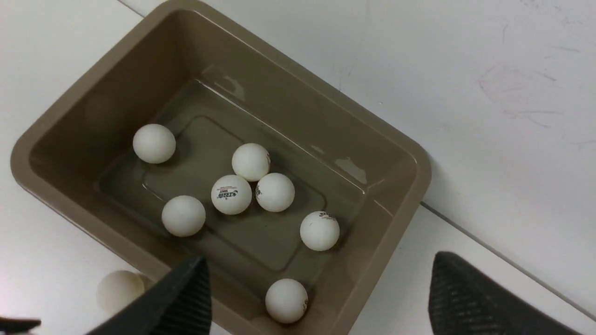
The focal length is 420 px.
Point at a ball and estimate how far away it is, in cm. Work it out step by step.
Location: (274, 192)
Edges: (255, 192), (294, 192)
Apparent span = 294 - 255 = 39 px
True span ~ 3.6 cm
Distance = focal length * true span / apparent span = 420 * 3.6 / 39 = 38.8 cm
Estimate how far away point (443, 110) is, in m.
0.33
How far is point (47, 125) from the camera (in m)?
0.33
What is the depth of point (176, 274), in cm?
10.2
